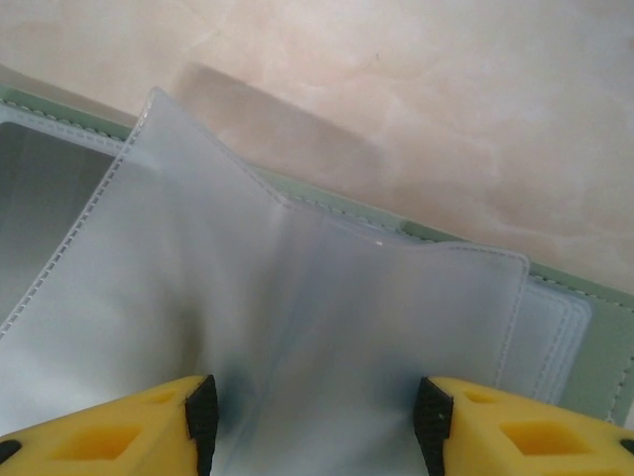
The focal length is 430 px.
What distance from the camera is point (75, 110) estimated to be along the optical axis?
95 millimetres

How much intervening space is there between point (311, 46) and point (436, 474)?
92 millimetres

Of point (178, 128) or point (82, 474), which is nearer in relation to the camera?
point (82, 474)

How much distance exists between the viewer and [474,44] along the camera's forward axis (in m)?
0.09

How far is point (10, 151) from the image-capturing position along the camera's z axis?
96mm

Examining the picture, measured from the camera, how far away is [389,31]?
0.09 meters

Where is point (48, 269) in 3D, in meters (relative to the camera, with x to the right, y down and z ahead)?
(-0.061, 0.007, 0.096)

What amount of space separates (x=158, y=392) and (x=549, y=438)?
0.07 metres

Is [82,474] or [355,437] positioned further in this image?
[355,437]

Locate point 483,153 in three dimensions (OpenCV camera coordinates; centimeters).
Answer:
(3.6, -1.8, 9.0)

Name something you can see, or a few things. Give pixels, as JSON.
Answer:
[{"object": "raised clear sleeve", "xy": [296, 295]}]

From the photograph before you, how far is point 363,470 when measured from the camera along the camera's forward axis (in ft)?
0.30

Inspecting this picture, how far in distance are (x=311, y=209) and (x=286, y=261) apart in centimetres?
1.2

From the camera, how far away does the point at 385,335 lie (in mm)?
90

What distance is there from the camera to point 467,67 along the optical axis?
0.09 meters

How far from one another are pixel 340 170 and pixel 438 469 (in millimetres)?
64

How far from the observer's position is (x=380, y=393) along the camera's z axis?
0.299 ft
